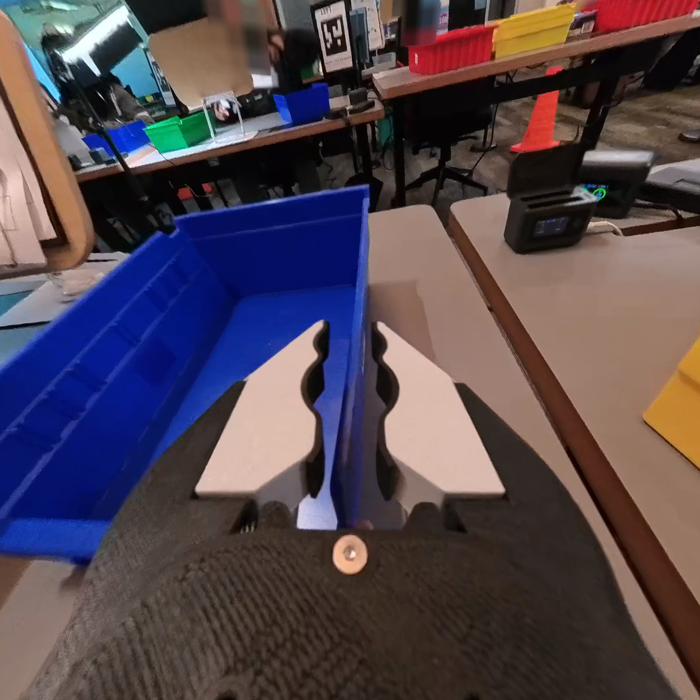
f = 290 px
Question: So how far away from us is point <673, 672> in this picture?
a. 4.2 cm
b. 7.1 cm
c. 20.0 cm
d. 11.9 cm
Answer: d.

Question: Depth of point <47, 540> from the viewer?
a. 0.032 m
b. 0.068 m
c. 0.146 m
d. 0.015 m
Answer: c.

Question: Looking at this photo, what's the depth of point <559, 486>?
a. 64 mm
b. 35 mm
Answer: a.

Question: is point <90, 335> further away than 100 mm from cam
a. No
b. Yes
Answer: b.

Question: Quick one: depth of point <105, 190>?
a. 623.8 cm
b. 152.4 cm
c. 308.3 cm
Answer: b.

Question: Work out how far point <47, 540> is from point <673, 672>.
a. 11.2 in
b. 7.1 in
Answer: a.

